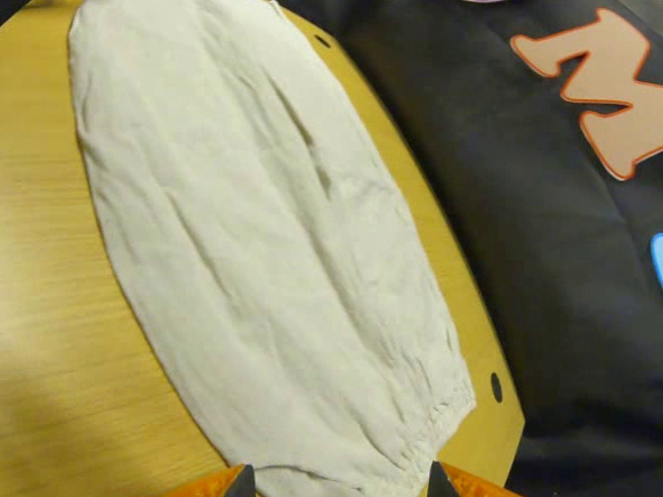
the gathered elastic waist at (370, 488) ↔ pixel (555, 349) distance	55cm
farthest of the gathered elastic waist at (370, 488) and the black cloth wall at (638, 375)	the black cloth wall
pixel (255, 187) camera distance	25cm
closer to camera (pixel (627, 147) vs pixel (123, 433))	pixel (123, 433)
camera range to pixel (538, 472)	57cm
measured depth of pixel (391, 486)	19cm
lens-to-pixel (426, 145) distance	72cm
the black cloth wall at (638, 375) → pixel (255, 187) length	72cm
